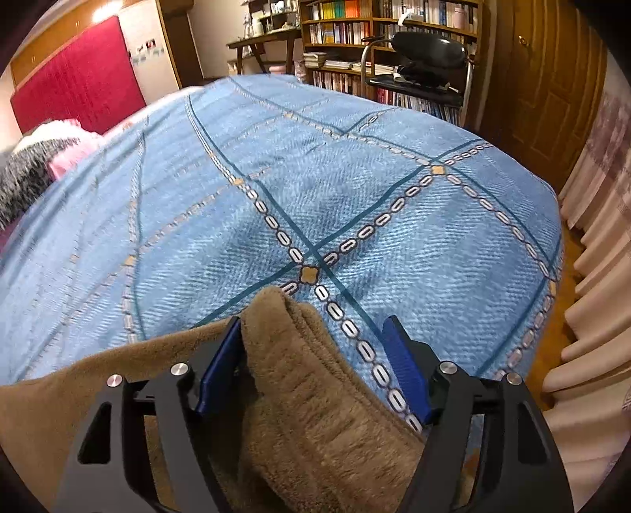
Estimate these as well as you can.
- I'd like the distance from the camera to the spot at <452, 290>. In mm, please. Answer in a sentence.
- The spot at <452, 290> sits about 119 mm away.
- What is the depth value of the spot at <475, 380> (mm)? Tell me briefly.
- About 62 mm from the camera.
- Which sits in front relative to the camera, the spot at <311, 317> or the spot at <181, 223>? Tell me briefly.
- the spot at <311, 317>
- What depth does the camera see the spot at <215, 289> at (mm)? Answer in a sentence.
- Its depth is about 142 mm.
- The spot at <215, 289> is how far from the spot at <165, 100> (mm)? Answer in a sentence.
- They're about 2474 mm apart.
